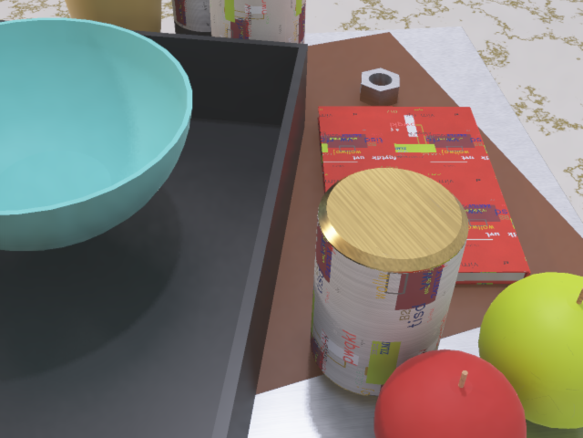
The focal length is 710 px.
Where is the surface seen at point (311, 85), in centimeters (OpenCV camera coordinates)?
(1.8, -11.8, 63.1)

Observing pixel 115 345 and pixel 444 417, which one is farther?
pixel 115 345

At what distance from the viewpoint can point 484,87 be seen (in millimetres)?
634

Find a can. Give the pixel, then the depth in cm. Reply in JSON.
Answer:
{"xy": [383, 274], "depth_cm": 32.7}

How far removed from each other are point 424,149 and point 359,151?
0.050 m

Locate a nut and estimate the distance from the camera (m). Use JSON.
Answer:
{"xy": [379, 88], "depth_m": 0.598}

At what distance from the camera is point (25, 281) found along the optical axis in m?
0.452

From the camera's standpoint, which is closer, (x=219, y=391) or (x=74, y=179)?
(x=219, y=391)

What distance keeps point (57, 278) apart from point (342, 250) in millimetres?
213

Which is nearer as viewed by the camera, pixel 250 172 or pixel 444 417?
pixel 444 417

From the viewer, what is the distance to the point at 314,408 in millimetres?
393

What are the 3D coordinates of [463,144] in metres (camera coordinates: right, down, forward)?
(0.133, -0.058, 0.552)

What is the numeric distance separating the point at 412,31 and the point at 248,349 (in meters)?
0.462

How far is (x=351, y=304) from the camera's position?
34.9 cm

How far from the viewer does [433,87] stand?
2.074 feet

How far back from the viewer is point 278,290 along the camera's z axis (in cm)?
45.5

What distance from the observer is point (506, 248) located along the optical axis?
470mm

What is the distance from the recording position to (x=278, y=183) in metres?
0.416

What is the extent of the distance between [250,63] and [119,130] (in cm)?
11.5
